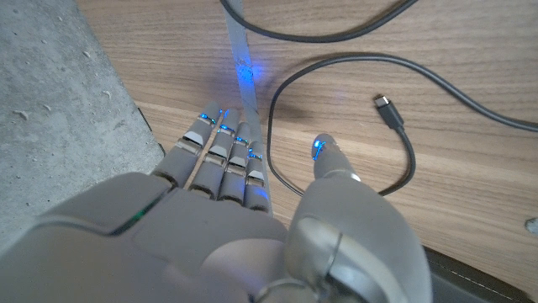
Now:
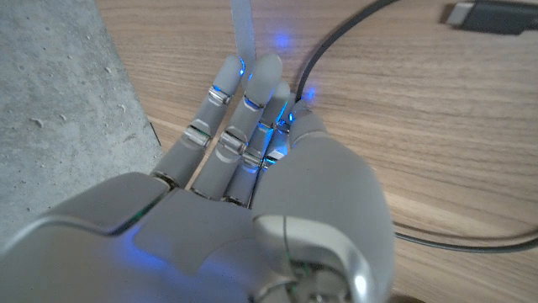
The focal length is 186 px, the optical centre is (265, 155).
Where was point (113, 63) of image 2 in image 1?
[91, 46]
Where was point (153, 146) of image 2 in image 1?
[144, 131]
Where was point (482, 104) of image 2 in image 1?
[449, 53]
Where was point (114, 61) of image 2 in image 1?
[92, 43]
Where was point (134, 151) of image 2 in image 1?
[126, 138]
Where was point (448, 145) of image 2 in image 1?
[422, 93]
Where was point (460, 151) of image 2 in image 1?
[432, 98]
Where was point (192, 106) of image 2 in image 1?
[182, 85]
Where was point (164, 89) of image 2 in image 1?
[151, 70]
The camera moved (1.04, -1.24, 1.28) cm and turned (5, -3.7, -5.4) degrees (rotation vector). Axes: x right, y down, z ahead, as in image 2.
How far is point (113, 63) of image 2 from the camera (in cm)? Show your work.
In image 1: (91, 46)
Lens distortion: small, but non-square pixels can throw off triangulation
Depth by eye ≈ 25.6 cm
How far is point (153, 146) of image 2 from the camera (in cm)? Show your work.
In image 1: (144, 131)
Lens distortion: small
Corrected for the turn = (144, 131) rotated by (-5, 3.7, 5.4) degrees = (163, 138)
Disparity in x = 163 - 153 = 10 px
Pixels from centre = 163 - 265 = -102 px
Depth = (focal length · move right - pixels from centre · move ahead) / disparity = (186 · 1.04 - (-102) · 1.28) / 10 = (193.44 - (-130.56)) / 10 = 324 / 10 = 32.4 cm
